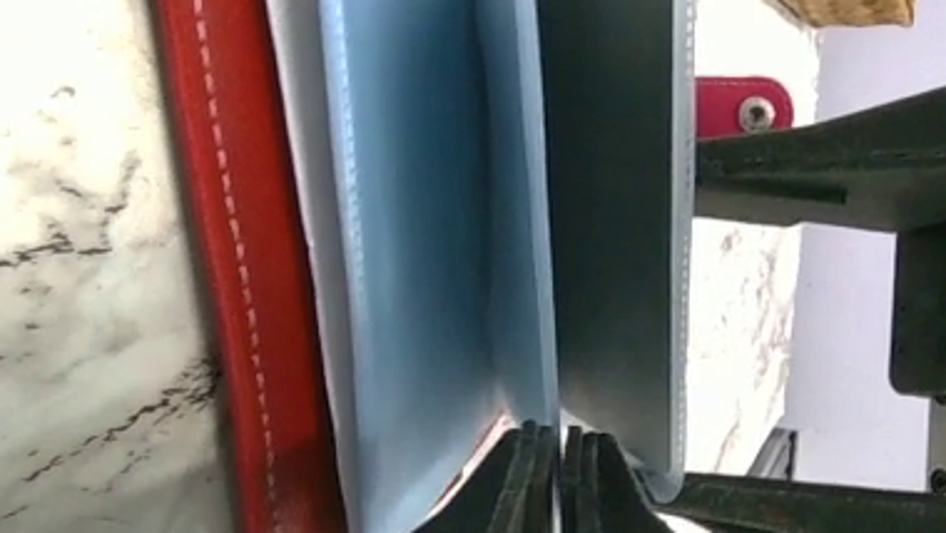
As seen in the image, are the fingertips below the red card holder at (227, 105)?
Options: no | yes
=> yes
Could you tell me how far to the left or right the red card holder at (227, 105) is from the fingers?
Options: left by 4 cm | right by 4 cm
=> left by 4 cm
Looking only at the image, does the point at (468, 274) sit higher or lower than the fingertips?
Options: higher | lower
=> higher
